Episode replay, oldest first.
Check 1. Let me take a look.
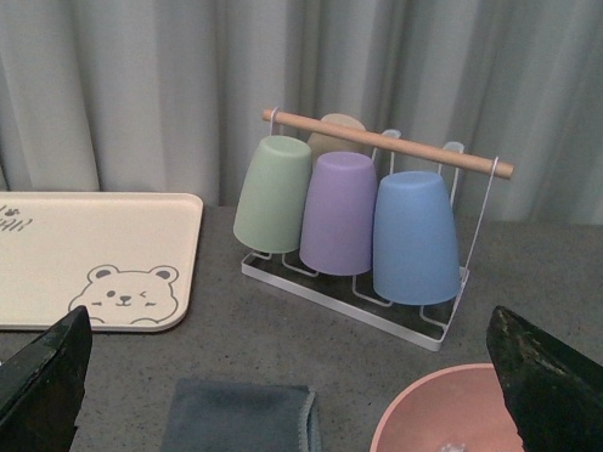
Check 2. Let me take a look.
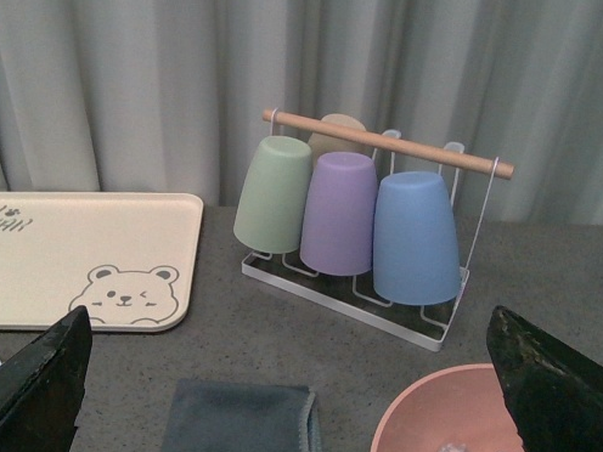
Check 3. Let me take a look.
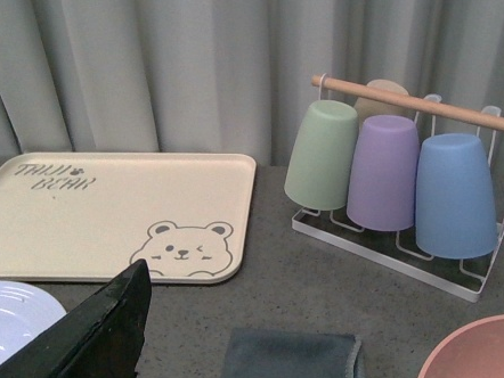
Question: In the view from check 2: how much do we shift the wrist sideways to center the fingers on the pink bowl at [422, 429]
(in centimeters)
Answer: 11.1 to the right

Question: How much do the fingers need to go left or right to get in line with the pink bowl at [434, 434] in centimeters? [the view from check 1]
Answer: 12.2 to the right

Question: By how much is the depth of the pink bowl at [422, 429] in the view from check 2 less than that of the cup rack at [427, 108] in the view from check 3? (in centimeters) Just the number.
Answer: 16.2

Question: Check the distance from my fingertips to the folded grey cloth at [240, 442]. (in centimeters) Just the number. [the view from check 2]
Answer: 31.4

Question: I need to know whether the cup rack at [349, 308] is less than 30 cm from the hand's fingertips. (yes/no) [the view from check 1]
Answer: no

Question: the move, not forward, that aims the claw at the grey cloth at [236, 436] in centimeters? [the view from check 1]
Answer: 1.1 to the left, then 27.1 down

